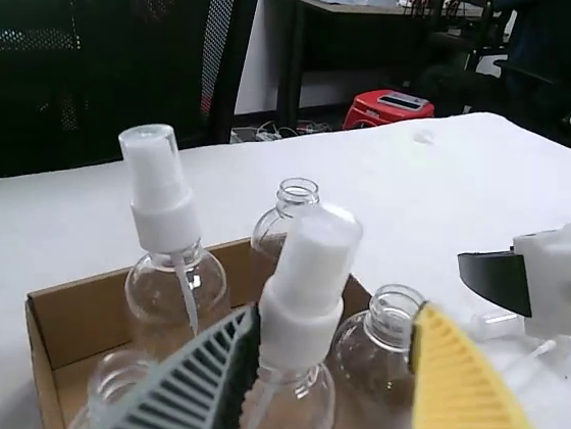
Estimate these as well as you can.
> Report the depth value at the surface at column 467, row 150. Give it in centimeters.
Approx. 56.3cm
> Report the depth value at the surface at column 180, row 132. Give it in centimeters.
Approx. 65.2cm
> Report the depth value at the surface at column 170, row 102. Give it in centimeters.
Approx. 60.7cm
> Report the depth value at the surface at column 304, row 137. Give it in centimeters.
Approx. 57.0cm
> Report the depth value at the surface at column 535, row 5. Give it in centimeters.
Approx. 133.7cm
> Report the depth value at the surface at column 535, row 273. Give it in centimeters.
Approx. 15.4cm
